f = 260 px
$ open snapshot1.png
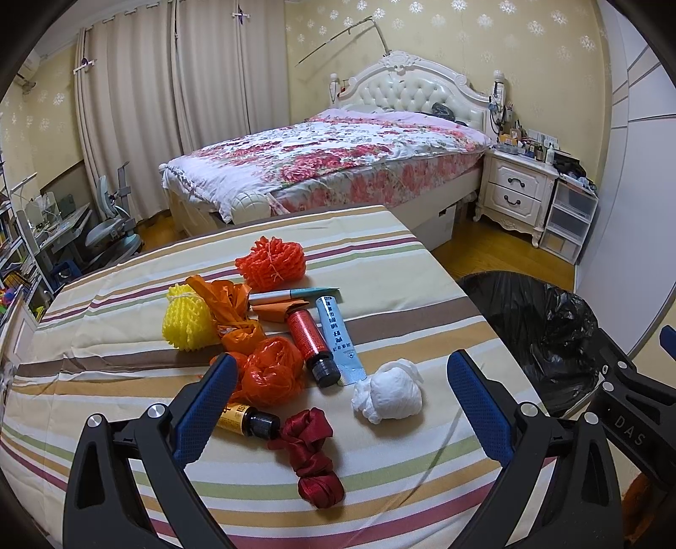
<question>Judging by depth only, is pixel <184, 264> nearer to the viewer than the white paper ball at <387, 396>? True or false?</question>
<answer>false</answer>
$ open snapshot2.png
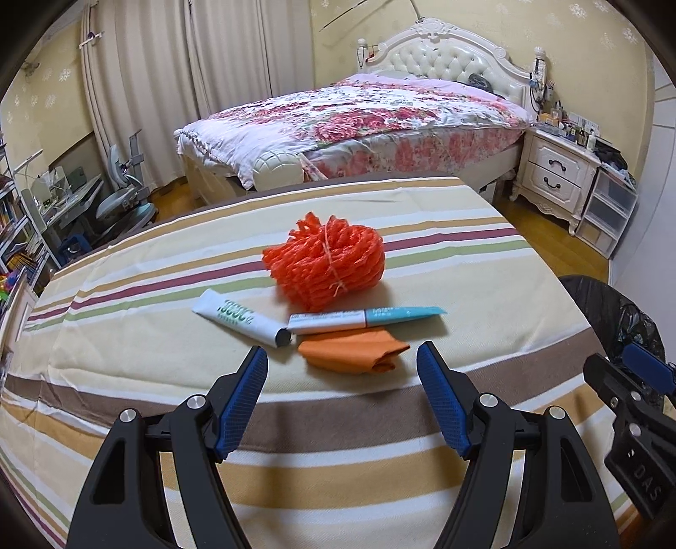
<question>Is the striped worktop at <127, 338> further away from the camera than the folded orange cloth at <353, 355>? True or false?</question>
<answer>true</answer>
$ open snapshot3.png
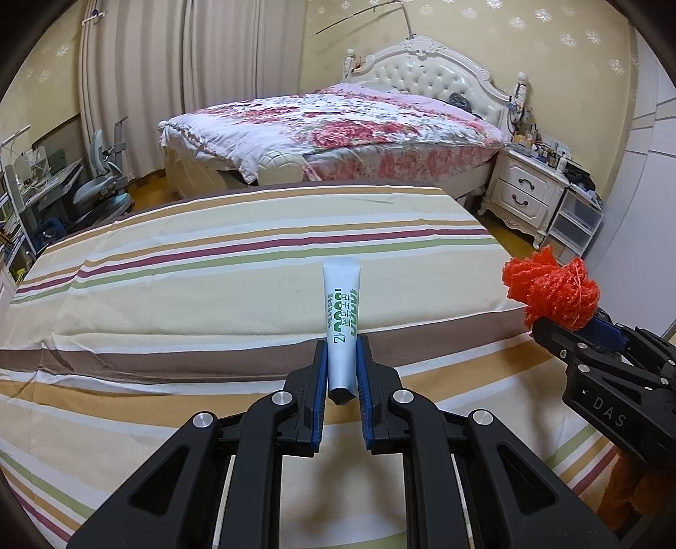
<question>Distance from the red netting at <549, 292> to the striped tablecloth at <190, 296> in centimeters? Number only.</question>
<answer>26.9</answer>
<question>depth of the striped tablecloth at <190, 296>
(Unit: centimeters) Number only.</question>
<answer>19.8</answer>
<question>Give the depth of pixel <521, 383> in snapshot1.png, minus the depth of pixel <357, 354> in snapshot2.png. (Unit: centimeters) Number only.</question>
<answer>4.6</answer>
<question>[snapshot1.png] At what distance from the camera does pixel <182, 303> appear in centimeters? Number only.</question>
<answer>21.7</answer>
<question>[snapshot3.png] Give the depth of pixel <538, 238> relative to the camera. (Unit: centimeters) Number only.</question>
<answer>141.5</answer>
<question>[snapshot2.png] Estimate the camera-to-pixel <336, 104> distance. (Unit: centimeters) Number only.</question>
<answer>80.1</answer>
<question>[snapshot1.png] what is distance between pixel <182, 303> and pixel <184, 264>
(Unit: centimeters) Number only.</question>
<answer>16.7</answer>
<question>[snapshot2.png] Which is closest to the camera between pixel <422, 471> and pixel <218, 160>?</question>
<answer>pixel <422, 471></answer>
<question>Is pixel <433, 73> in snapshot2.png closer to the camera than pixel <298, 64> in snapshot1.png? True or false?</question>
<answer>true</answer>
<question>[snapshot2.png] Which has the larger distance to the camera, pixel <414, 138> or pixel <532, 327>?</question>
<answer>pixel <414, 138></answer>
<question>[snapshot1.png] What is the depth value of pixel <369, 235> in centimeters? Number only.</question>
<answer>36.5</answer>
